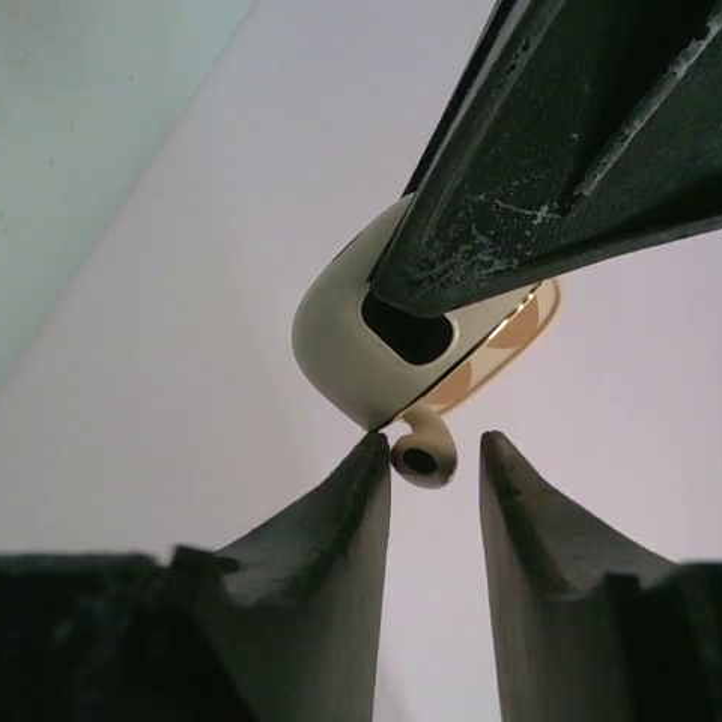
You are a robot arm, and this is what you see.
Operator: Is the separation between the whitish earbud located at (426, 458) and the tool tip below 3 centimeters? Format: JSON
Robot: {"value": true}
